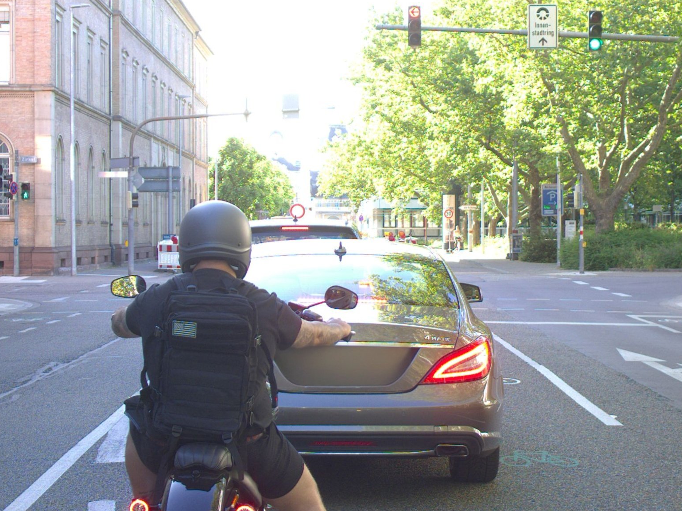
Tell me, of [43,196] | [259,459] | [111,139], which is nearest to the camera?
[259,459]

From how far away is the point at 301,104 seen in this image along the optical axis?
51971 millimetres

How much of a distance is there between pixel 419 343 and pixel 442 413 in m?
0.38

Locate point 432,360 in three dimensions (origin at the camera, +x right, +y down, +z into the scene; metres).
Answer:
(0.49, 0.55, 8.03)

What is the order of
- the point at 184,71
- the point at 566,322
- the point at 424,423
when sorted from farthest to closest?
the point at 184,71 → the point at 566,322 → the point at 424,423

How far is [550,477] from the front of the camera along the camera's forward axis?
30.6 feet

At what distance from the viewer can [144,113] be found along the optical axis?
6407 cm

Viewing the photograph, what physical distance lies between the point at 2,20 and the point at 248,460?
149 feet

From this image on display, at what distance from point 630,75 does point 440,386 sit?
43496mm

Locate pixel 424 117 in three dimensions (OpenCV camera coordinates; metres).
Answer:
(4.27, -6.95, 77.14)

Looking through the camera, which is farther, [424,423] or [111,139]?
[111,139]

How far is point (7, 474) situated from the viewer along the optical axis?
31.5 feet

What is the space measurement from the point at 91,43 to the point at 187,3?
26187 millimetres

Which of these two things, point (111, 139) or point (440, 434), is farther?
point (111, 139)

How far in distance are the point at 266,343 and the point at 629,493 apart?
174 inches

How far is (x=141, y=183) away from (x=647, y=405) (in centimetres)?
5169

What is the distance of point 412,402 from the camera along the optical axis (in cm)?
793

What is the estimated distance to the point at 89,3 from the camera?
48.6 meters

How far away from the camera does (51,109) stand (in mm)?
48268

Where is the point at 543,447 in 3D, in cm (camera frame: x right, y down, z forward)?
(140, 133, 1052)

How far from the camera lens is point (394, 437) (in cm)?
784

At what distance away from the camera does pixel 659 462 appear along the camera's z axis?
9965 millimetres

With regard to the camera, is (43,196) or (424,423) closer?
(424,423)
